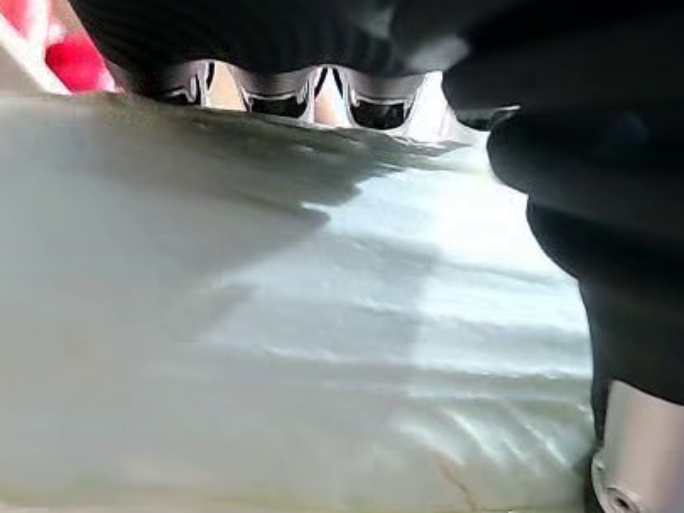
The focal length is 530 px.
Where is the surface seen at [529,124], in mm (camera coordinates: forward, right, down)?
(62, 21, -14)

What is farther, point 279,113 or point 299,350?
point 279,113

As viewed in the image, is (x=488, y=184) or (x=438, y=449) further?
(x=488, y=184)

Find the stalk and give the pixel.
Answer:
(201, 367)

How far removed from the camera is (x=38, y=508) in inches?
3.37

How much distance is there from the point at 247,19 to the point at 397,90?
0.168ft

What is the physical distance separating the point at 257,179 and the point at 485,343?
0.056 m

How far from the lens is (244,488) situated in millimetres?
88

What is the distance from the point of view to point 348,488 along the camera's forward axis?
89mm

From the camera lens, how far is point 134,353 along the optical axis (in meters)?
0.091

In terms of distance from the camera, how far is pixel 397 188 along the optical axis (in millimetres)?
120

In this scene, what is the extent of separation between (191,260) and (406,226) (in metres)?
0.044

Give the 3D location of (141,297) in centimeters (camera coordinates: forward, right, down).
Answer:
(9.5, -3.6, 0.8)

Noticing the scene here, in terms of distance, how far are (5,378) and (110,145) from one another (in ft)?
0.161

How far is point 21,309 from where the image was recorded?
0.300 feet

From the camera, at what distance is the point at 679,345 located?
0.061m

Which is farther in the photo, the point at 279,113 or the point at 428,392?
the point at 279,113

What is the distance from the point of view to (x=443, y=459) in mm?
93
